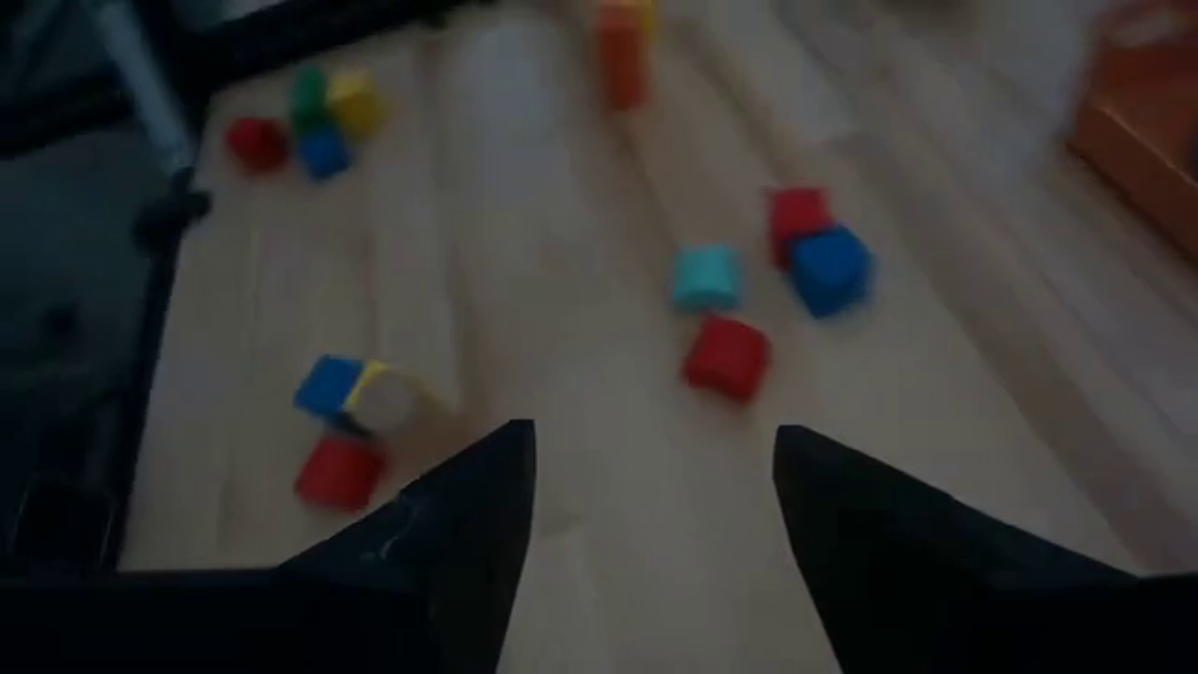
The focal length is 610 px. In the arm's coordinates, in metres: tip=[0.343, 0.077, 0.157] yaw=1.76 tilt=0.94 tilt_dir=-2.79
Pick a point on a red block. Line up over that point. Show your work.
Red block: pixel (727, 356)
Spot straight below the gripper: (720, 601)
Error right in the image ≈ 0.014 m
Error up in the image ≈ 0.105 m
Image right, in the arm's axes = (cos(yaw), sin(yaw)) = (cos(1.76), sin(1.76)) = (-0.188, 0.982)
Image up, in the arm's axes = (-sin(yaw), cos(yaw)) = (-0.982, -0.188)
Move = error right × image right + error up × image up = 0.014 × (-0.188, 0.982) + 0.105 × (-0.982, -0.188) = (-0.106, -0.006) m
New position = tip + move = (0.343, 0.077) + (-0.106, -0.006) = (0.237, 0.071) m
Distance to move = √((-0.106)² + (-0.006)²) = 0.106 m
Already lined up (within 0.02 m)? 0.106 ≥ 0.02, so no
